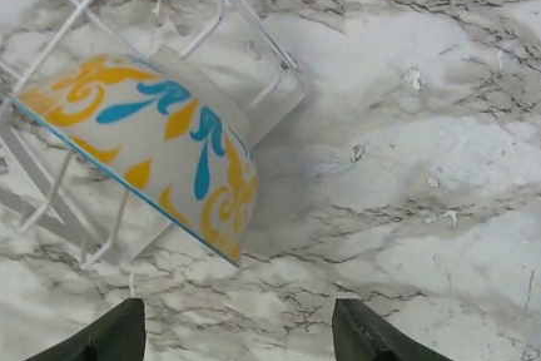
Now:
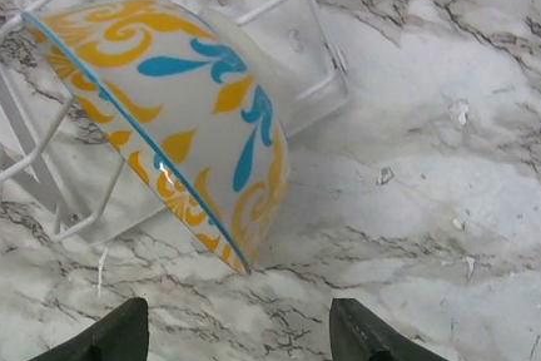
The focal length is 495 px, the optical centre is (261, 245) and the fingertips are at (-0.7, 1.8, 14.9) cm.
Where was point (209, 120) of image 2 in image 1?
[162, 148]
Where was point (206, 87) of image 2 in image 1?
[154, 120]
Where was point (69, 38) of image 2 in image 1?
[40, 108]
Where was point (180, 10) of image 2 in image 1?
[127, 60]
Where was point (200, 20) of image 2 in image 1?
[146, 64]
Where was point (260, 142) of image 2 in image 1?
[213, 154]
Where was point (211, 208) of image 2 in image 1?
[178, 219]
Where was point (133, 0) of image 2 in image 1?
[88, 62]
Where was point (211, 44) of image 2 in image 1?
[155, 83]
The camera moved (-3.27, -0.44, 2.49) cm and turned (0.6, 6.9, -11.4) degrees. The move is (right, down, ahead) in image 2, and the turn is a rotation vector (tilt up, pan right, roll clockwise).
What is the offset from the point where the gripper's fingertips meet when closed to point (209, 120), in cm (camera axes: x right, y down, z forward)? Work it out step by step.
In image 1: (162, 148)
Lens distortion: small
Corrected for the turn = (162, 148) rotated by (-0.6, -6.9, 11.4) degrees = (120, 126)
Disparity in x = 120 − 209 = -89 px
Pixels from centre = 120 − 261 = -141 px
Depth = (focal length × move right − pixels from centre × move ahead) / disparity = (495 × (-3.27) − (-141) × 2.49) / (-89) = (-1618.65 − (-351.09)) / (-89) = -1267.56 / (-89) = 14.2 cm
Right of the camera = (x − centre x) × depth / focal length = (209 − 261) × 14.2 / 495 = -1.5 cm
Down from the camera = (y − centre y) × depth / focal length = (120 − 245) × 14.2 / 495 = -3.6 cm
From the fingertips = (right, down, depth) − fingertips = (-1.5, -3.6, 14.2) − (-0.7, 1.8, 14.9) = (-0.8, -5.4, -0.7) cm
If I closed now, would that point be between the fingertips? no
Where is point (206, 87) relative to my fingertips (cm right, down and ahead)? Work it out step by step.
In image 1: (154, 120)
Lens distortion: small
Corrected for the turn = (154, 120) rotated by (-0.6, -6.9, 11.4) degrees = (118, 96)
Disparity in x = 118 − 206 = -88 px
Pixels from centre = 118 − 261 = -143 px
Depth = (focal length × move right − pixels from centre × move ahead) / disparity = (495 × (-3.27) − (-143) × 2.49) / (-88) = (-1618.65 − (-356.07)) / (-88) = -1262.58 / (-88) = 14.3 cm
Right of the camera = (x − centre x) × depth / focal length = (206 − 261) × 14.3 / 495 = -1.6 cm
Down from the camera = (y − centre y) × depth / focal length = (87 − 245) × 14.3 / 495 = -4.6 cm
From the fingertips = (right, down, depth) − fingertips = (-1.6, -4.6, 14.3) − (-0.7, 1.8, 14.9) = (-0.9, -6.4, -0.6) cm
If I closed now, would that point be between the fingertips? no
